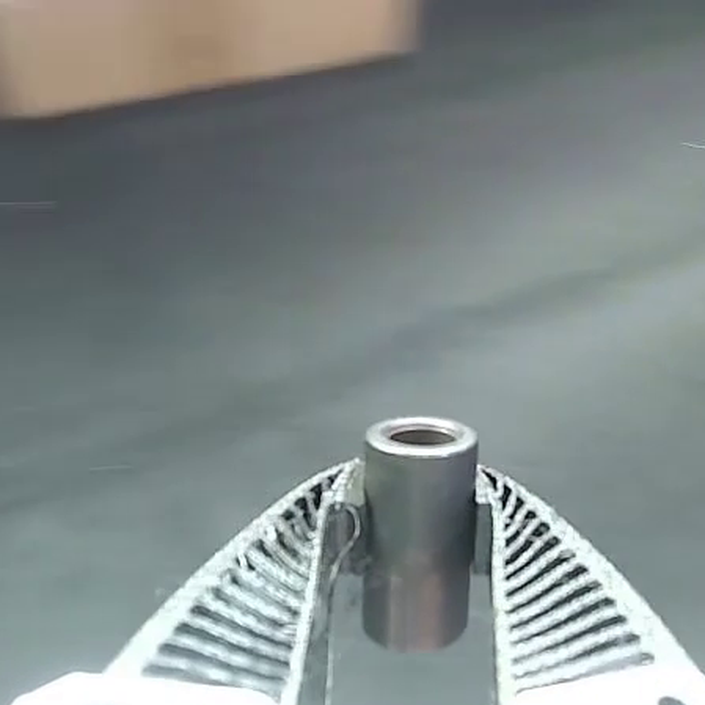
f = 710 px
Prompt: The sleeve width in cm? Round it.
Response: 2

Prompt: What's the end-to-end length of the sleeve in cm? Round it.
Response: 4

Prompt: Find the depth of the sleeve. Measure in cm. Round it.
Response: 12

